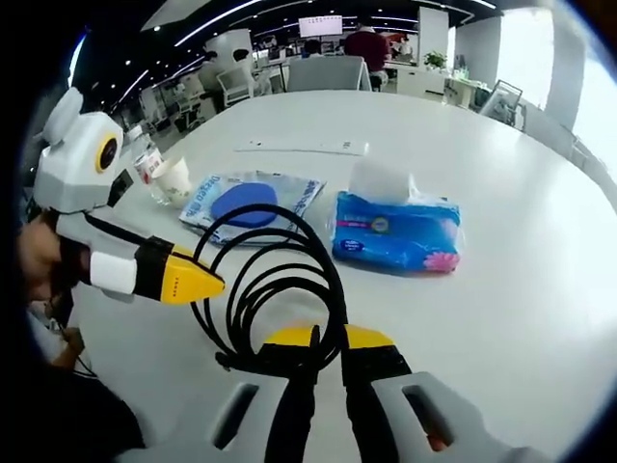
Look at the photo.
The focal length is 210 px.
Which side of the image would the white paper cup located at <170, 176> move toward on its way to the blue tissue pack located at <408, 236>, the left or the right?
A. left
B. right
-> B
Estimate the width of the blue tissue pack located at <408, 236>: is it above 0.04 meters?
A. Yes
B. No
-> A
